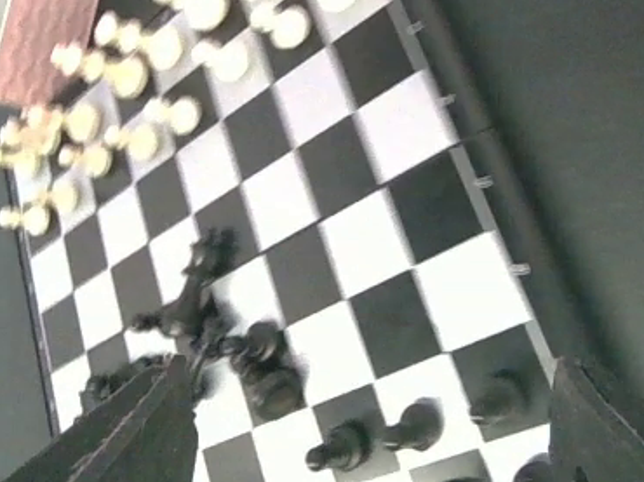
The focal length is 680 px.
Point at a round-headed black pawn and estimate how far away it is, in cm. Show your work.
Position in the image: (345, 451)
Edge pixels: (338, 425), (338, 468)
Size in the image = 468 − 425 = 43 px
Real size ≈ 1.4 cm
Depth = focal length × real size ÷ size in the image = 680 × 1.4 ÷ 43 = 22.1 cm
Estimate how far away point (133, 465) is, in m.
0.072
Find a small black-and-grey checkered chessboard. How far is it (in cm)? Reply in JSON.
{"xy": [342, 160], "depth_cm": 26.6}
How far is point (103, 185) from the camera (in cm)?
34.6
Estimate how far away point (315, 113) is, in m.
0.276
